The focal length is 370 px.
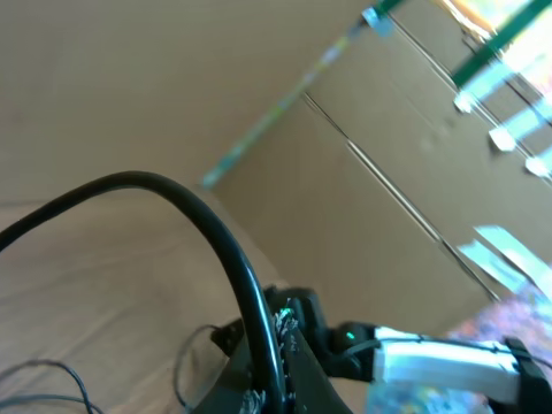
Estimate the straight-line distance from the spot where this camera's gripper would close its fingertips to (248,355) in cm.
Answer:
2.3

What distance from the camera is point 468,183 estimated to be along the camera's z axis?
99.4cm

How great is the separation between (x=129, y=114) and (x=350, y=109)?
637mm

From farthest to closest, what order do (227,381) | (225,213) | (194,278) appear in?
1. (225,213)
2. (194,278)
3. (227,381)

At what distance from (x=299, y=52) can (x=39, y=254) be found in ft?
2.38

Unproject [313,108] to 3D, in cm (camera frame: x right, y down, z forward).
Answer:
(11.1, -29.2, 111.0)

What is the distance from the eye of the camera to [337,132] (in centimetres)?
109.3

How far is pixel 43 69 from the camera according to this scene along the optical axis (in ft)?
1.57

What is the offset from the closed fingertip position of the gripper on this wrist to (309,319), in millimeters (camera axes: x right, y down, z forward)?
(49, 127, 441)

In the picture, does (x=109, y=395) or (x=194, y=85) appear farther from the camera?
(x=194, y=85)

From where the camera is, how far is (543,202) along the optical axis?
0.94 metres

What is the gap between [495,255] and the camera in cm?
99.2

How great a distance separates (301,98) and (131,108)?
585 mm

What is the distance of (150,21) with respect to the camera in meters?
0.54

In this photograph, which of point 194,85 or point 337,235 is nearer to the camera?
point 194,85

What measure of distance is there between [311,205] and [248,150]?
0.871 ft

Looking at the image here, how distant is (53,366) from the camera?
19.73 inches

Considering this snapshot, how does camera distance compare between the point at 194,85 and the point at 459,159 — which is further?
the point at 459,159

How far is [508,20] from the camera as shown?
3.025 ft

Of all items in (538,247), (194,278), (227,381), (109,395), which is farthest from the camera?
(538,247)

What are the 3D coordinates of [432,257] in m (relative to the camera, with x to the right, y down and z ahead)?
(0.440, 0.140, 1.042)

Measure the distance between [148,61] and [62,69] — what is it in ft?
0.45

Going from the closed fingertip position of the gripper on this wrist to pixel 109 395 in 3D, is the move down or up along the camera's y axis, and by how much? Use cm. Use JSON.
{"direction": "down", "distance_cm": 23.5}

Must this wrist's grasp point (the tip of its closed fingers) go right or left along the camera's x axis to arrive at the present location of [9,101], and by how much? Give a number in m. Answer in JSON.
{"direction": "left", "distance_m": 0.345}

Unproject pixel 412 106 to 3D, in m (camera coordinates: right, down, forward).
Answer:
(0.374, -0.276, 1.021)

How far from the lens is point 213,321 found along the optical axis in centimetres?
80.2

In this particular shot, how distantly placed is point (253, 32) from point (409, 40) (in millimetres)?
500
